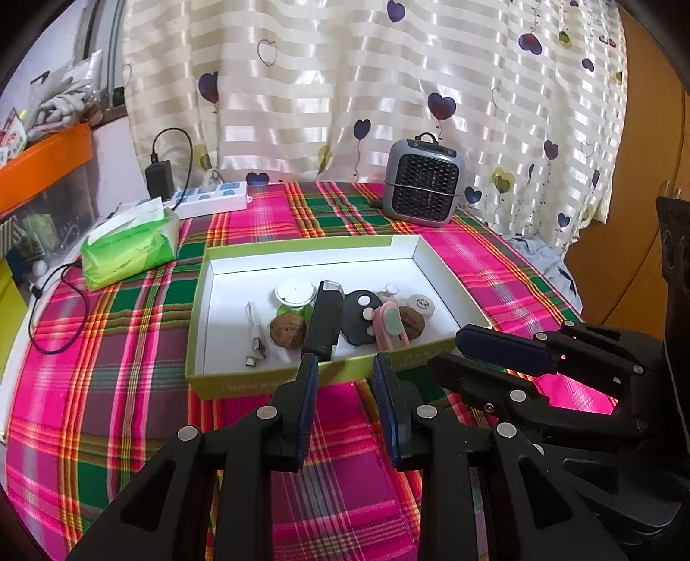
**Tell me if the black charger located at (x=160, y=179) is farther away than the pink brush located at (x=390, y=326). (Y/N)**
Y.

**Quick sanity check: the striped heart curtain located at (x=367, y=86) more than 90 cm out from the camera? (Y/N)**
N.

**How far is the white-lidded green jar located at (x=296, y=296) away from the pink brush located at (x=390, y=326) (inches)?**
3.1 in.

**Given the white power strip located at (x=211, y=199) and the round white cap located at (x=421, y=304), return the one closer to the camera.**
The round white cap.

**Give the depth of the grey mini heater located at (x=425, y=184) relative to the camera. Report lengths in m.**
0.361 m.

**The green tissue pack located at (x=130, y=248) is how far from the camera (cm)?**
23.5 cm.

